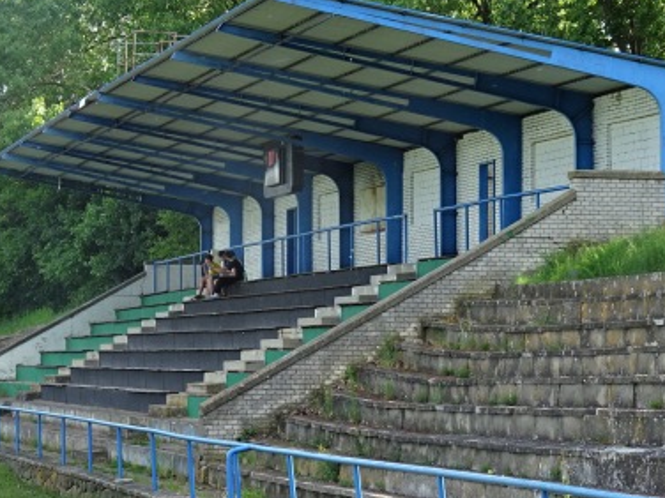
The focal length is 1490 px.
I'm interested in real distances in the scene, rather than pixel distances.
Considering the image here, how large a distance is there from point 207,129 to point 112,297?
10321 mm

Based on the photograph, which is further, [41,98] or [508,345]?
[41,98]

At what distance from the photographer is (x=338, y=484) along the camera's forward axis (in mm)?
14977

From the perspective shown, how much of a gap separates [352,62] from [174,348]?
7656mm

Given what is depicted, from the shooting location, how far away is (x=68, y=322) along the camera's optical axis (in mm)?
38660

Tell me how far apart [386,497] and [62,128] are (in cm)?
1949

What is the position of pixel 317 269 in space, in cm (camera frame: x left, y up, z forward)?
(34, -46, 3397)

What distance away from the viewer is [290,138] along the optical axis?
2964 cm

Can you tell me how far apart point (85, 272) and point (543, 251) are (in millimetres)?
29182

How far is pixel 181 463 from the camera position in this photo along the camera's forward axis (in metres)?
18.1

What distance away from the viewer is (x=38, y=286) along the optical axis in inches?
2014

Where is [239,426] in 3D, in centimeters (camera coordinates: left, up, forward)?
(123, -236, 1977)

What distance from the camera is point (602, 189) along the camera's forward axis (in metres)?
20.6

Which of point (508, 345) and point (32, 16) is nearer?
point (508, 345)

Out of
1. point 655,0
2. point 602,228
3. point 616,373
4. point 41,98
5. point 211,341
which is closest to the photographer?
point 616,373

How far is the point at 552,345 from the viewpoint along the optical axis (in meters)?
16.1

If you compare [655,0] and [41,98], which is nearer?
[655,0]

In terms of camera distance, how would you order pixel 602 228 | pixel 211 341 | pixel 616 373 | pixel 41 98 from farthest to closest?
pixel 41 98
pixel 211 341
pixel 602 228
pixel 616 373

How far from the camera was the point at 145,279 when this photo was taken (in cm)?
3976

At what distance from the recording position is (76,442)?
21658 mm

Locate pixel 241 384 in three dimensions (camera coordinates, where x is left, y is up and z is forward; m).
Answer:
(1.21, -1.80, 19.81)

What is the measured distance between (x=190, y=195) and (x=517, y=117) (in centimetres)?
1510

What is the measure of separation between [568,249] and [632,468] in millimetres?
9224
